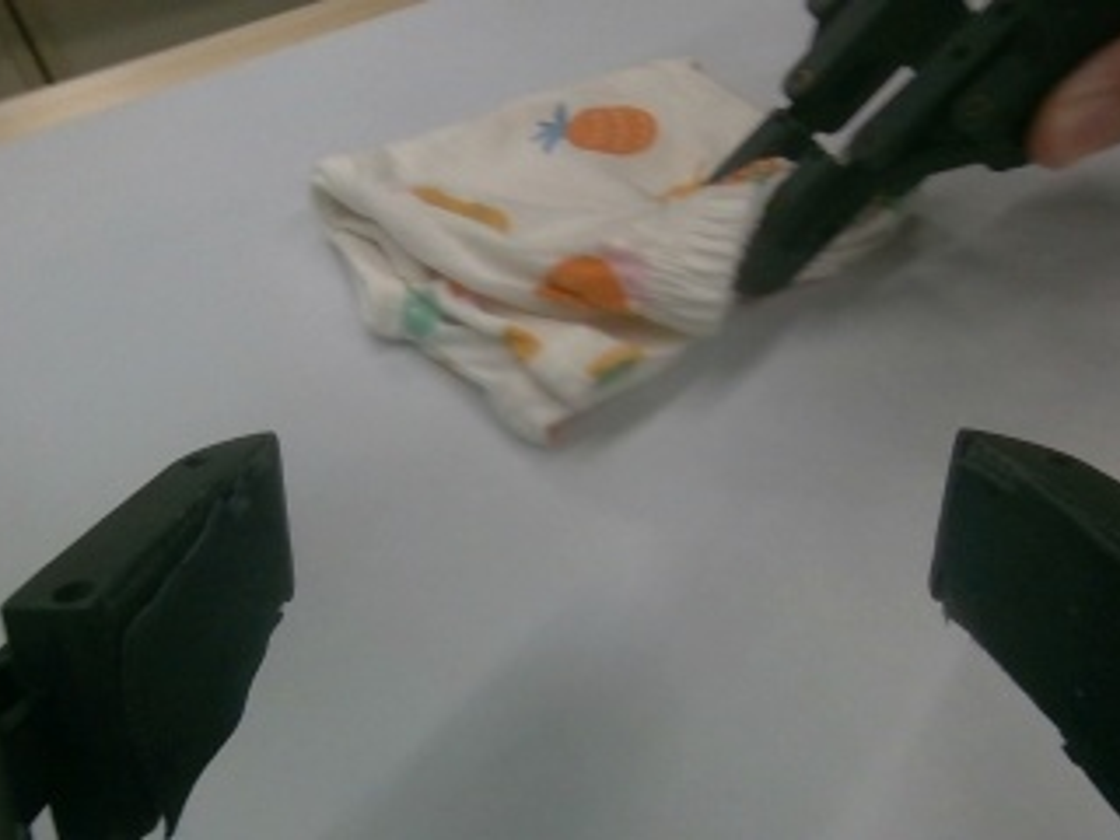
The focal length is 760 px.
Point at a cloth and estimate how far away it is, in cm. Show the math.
Pixel: (540, 239)
Opposite edges: (367, 322), (765, 201)
Apparent span = √((765 − 367)² + (322 − 201)²) = 416 px
Actual span ≈ 11.1 cm
Depth = focal length × actual span / apparent span = 760 × 11.1 / 416 = 20.3 cm
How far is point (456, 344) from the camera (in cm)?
19.9
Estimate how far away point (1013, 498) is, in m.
0.081
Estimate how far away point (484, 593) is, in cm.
15.9
